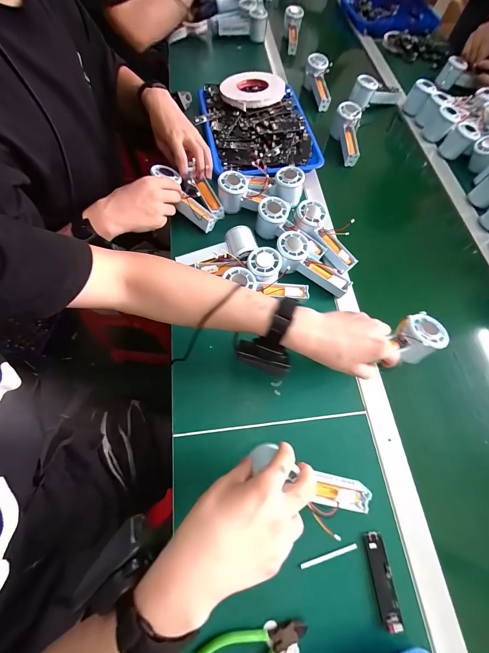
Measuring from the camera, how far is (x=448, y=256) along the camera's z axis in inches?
26.36

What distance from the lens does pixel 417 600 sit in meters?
0.31

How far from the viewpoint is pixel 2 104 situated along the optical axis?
1.082 feet

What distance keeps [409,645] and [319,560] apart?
114mm

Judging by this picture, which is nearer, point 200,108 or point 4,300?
point 4,300

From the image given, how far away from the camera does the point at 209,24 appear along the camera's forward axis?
0.78 metres

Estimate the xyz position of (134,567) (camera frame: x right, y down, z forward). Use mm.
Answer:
(-90, 198, 210)

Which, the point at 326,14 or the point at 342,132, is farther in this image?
the point at 326,14

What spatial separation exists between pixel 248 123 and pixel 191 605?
0.81m

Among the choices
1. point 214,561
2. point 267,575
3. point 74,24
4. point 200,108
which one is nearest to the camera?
point 214,561

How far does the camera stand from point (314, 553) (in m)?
0.33

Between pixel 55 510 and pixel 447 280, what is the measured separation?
0.90m

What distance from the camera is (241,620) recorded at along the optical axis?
30.4 cm

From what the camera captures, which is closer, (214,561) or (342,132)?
(214,561)

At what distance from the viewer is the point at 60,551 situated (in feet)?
1.05

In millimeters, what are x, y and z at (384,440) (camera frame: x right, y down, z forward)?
(213, 173, 387)

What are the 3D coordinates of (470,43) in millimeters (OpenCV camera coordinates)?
(672, -840, 758)

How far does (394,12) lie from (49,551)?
185.1 cm

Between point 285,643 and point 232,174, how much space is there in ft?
2.30

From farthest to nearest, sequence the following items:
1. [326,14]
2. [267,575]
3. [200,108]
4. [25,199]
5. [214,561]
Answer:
[326,14], [200,108], [25,199], [267,575], [214,561]

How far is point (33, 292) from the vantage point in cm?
22.9

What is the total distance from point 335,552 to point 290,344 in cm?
27.6

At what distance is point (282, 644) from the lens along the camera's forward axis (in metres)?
0.29
